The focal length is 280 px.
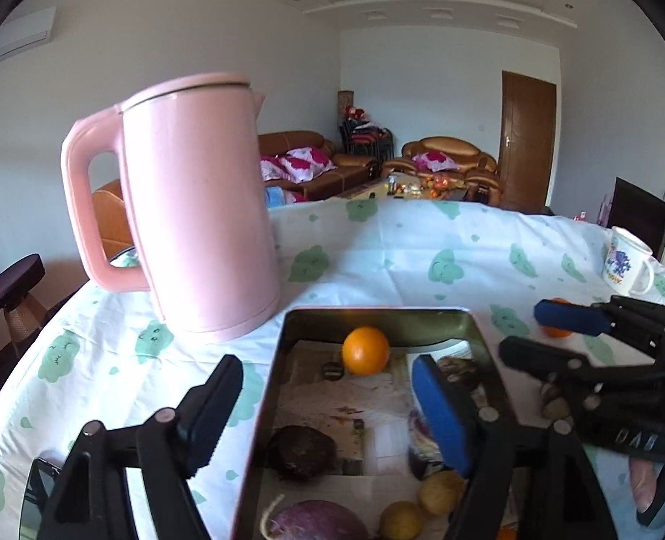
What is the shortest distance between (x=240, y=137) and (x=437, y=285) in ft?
0.866

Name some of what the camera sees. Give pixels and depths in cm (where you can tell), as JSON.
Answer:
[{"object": "purple fruit", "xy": [318, 537]}, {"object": "orange", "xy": [365, 351], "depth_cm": 18.7}, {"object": "dark mangosteen", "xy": [302, 451], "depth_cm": 12.7}, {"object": "white printed mug", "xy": [626, 262]}, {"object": "metal tray", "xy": [380, 316], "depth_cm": 21.2}, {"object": "phone", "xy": [38, 490]}]

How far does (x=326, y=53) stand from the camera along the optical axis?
3.418 metres

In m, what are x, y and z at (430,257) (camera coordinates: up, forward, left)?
(0.018, 0.356, -0.131)

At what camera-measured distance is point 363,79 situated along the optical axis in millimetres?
3772

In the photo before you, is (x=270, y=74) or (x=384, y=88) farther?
(x=384, y=88)

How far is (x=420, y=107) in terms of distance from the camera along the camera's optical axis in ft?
11.790

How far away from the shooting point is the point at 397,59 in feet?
11.002

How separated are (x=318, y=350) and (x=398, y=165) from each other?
3.453m

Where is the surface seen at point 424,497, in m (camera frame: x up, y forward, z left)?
(-0.119, 0.104, -0.050)

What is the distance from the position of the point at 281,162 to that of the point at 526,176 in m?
3.528

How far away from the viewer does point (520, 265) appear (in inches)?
14.02

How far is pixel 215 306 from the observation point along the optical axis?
0.229m

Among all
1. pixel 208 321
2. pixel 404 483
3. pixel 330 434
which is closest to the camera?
pixel 404 483

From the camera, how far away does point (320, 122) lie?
3.768 meters

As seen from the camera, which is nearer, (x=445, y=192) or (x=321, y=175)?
(x=445, y=192)

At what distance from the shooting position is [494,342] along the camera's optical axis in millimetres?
229

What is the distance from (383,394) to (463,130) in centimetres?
437.7
